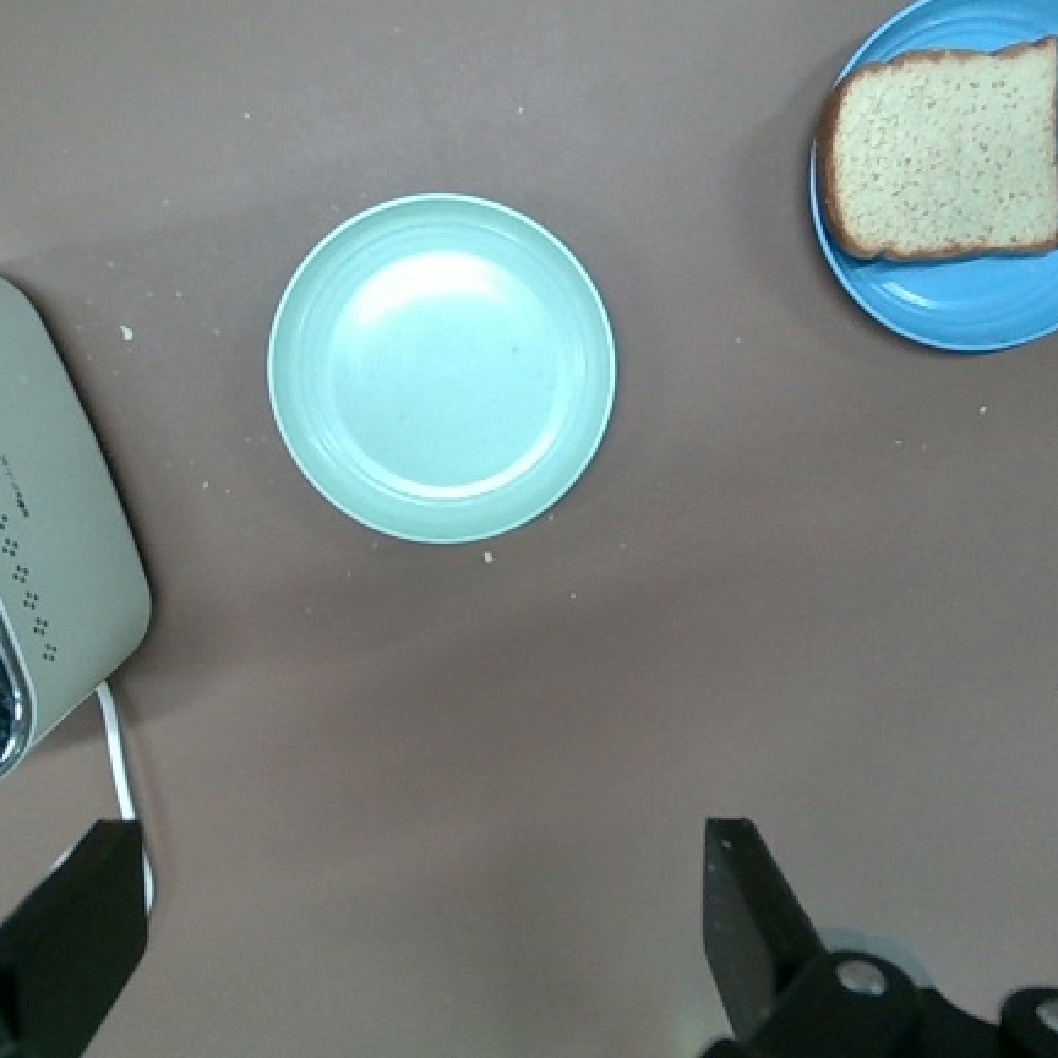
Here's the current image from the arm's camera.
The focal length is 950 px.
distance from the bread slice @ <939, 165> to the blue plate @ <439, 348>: 294 mm
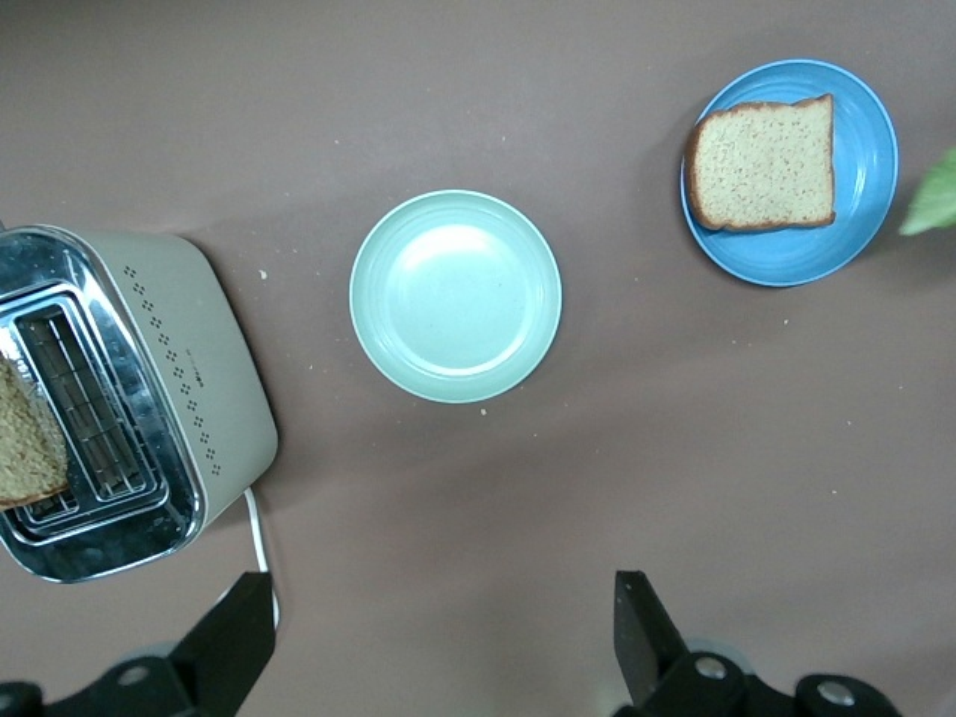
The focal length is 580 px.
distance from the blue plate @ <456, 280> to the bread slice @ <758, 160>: 292 mm
